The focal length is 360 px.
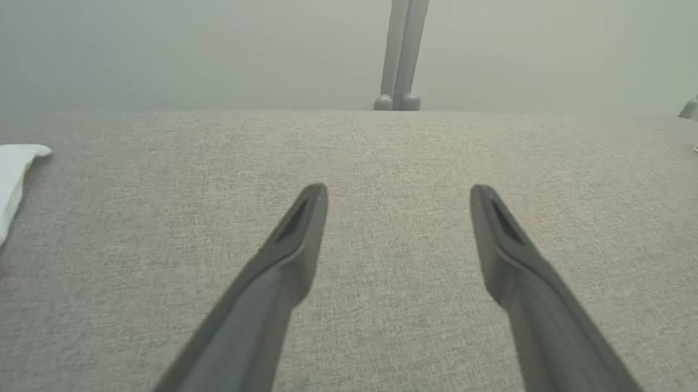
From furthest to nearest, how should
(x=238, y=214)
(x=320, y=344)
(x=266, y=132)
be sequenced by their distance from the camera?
(x=266, y=132), (x=238, y=214), (x=320, y=344)

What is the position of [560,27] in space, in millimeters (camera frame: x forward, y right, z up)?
(659, 422, 337)

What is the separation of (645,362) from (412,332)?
120 millimetres

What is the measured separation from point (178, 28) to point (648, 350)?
0.624 meters

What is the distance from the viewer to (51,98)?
0.544m

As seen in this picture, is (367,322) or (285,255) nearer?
(285,255)

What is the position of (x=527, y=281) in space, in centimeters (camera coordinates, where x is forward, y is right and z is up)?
(7.6, 3.9, -1.9)

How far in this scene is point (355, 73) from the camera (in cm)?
64.4

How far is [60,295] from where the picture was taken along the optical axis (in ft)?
0.573

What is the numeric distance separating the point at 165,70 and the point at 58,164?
0.370 m

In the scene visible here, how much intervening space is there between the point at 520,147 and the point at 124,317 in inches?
12.42

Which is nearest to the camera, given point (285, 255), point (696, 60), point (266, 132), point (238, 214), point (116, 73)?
point (285, 255)

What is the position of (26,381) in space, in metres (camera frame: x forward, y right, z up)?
(0.146, -0.123, -0.071)

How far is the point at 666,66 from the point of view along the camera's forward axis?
799 millimetres

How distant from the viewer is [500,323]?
17.8 centimetres

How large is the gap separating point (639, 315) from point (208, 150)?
0.295 meters

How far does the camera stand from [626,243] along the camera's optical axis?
0.752ft

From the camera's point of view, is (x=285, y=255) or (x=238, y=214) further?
(x=238, y=214)

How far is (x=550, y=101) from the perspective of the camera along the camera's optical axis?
780 millimetres

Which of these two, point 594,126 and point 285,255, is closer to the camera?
point 285,255

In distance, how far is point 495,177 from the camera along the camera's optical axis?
10.80 inches

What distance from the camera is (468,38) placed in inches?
24.86

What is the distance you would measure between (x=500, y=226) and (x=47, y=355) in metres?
0.181
